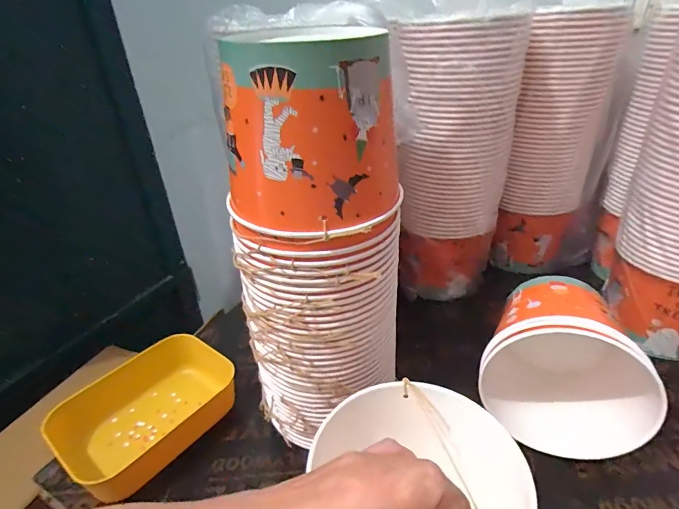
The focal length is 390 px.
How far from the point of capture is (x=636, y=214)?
0.511 meters

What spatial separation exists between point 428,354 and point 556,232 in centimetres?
32.0

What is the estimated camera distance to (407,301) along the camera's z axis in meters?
0.711

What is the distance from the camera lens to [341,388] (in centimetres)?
40.8

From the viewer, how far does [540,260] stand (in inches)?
29.41

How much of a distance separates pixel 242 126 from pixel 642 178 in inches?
19.76

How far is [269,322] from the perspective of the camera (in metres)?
0.370

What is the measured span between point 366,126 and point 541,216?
520 mm

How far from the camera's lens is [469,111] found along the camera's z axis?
20.87 inches

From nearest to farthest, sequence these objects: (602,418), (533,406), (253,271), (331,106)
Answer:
(331,106), (253,271), (602,418), (533,406)

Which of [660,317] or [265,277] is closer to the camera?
[265,277]

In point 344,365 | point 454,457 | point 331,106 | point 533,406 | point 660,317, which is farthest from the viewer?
point 660,317

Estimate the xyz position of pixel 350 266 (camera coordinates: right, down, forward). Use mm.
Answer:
(9, 10, 333)

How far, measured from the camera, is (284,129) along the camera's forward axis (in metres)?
0.279

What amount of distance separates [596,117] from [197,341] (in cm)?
69.1

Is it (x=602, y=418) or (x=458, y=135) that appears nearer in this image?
(x=602, y=418)

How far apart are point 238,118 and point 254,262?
0.123 m

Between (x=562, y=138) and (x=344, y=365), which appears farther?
(x=562, y=138)

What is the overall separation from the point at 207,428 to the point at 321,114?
40.3 cm

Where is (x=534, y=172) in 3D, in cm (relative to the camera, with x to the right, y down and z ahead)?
(32.0, -13.4, 64.6)

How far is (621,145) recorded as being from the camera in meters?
0.638

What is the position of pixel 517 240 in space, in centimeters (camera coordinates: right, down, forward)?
(32.1, -2.5, 70.9)

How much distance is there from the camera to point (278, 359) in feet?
1.313
